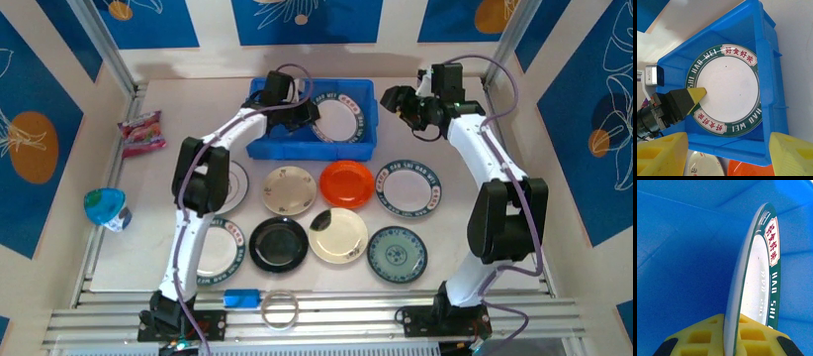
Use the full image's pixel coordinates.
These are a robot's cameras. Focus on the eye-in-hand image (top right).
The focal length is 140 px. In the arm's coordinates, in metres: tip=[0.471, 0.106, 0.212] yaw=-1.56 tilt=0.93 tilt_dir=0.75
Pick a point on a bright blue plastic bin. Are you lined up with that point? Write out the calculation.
Bright blue plastic bin: pixel (768, 55)
Where the gripper would land if it went straight down: (807, 123)
Offset right in the picture ≈ -0.017 m
Offset up in the picture ≈ 0.092 m
Picture right, in the arm's axes = (cos(yaw), sin(yaw)) = (cos(-1.56), sin(-1.56)) = (0.011, -1.000)
Picture up, in the arm's axes = (-sin(yaw), cos(yaw)) = (1.000, 0.011)
Move = offset right · picture right + offset up · picture up = -0.017 · (0.011, -1.000) + 0.092 · (1.000, 0.011) = (0.092, 0.018) m
New position = tip + move = (0.471, 0.106) + (0.092, 0.018) = (0.563, 0.124) m
Distance to move = √(0.092² + 0.018²) = 0.094 m
Lined up (within 0.02 m)? 0.094 ≥ 0.02, so no
